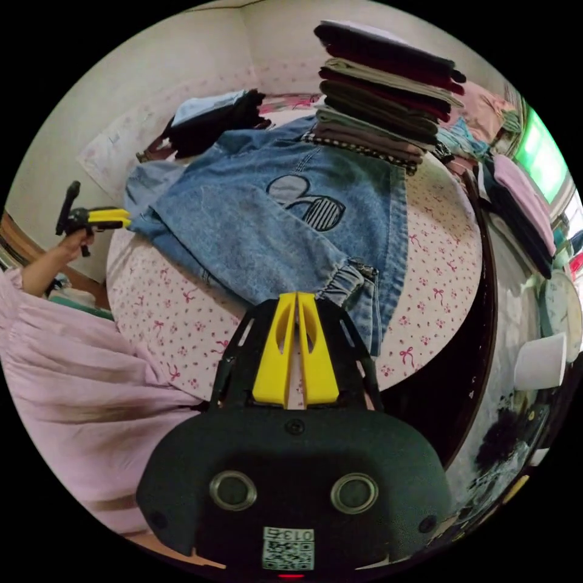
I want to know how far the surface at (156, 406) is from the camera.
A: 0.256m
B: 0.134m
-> A: 0.256m
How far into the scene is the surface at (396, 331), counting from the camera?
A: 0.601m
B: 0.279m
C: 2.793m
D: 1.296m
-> B: 0.279m
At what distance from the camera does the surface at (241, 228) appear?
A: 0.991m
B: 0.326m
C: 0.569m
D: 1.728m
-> B: 0.326m
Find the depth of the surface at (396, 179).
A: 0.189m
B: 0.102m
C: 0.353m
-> C: 0.353m
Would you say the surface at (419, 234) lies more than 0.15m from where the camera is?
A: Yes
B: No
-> A: Yes
